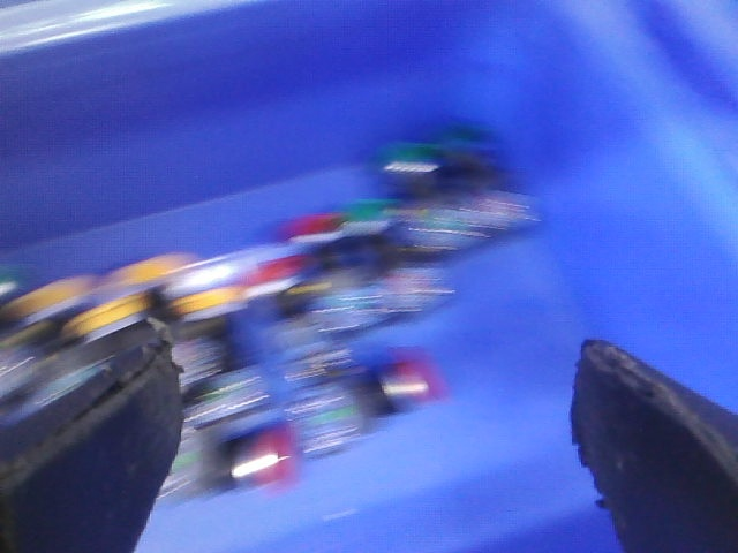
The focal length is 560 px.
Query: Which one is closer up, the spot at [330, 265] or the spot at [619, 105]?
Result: spot at [619, 105]
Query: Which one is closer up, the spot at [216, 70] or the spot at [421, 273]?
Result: spot at [216, 70]
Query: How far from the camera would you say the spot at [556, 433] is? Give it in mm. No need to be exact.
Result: 341
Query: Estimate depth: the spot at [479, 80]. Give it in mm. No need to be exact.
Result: 354
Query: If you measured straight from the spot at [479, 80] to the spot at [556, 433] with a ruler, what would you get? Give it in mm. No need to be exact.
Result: 221
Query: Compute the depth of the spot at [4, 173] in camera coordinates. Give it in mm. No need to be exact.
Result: 310
